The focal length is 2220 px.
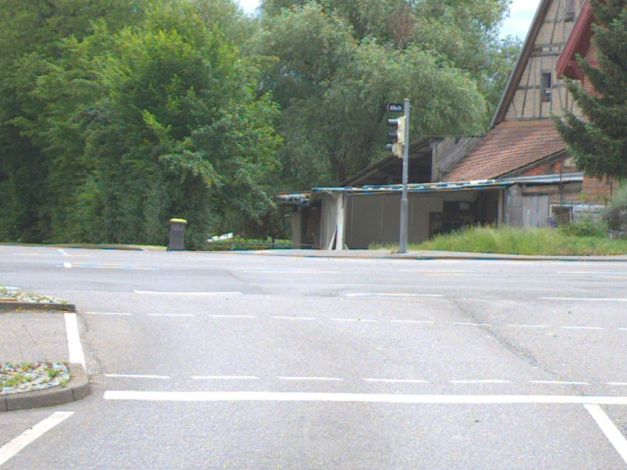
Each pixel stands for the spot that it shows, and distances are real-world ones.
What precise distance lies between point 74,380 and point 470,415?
2688mm

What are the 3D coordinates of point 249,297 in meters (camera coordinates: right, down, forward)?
(-0.82, 0.79, 28.40)

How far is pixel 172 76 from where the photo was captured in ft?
223

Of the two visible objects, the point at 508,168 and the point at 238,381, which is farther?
the point at 508,168

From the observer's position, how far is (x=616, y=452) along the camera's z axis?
1324 centimetres

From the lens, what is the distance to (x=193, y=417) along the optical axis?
46.2ft

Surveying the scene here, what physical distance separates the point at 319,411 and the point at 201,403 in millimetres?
806

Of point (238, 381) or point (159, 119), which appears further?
point (159, 119)

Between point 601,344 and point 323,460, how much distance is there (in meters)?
10.8

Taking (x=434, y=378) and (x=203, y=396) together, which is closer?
(x=203, y=396)

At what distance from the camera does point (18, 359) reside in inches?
696

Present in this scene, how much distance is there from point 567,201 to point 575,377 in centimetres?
4389

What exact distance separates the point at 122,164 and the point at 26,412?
64747 mm

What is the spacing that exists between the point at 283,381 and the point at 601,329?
9357mm

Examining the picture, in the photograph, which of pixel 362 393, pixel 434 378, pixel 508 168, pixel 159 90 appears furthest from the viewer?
pixel 508 168

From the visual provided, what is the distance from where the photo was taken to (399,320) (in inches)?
983

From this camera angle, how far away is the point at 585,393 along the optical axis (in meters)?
16.7

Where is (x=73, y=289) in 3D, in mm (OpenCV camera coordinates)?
(-3040, 689, 28292)

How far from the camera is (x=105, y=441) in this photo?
12689 millimetres

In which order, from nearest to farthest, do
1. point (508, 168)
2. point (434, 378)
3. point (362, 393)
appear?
point (362, 393) → point (434, 378) → point (508, 168)

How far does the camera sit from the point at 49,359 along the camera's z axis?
17.8 meters

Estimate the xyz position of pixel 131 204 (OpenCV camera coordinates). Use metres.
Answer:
(-6.26, -1.05, 76.53)

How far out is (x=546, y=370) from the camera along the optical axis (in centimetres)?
1888
